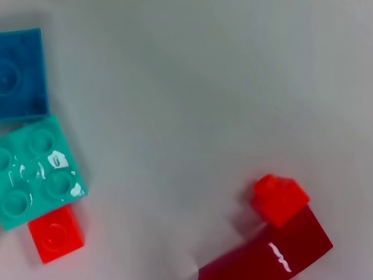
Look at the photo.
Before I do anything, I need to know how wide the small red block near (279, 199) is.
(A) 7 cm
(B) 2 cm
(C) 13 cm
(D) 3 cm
(B) 2 cm
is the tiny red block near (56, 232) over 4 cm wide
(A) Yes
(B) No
(B) No
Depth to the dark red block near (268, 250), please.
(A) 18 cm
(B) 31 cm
(A) 18 cm
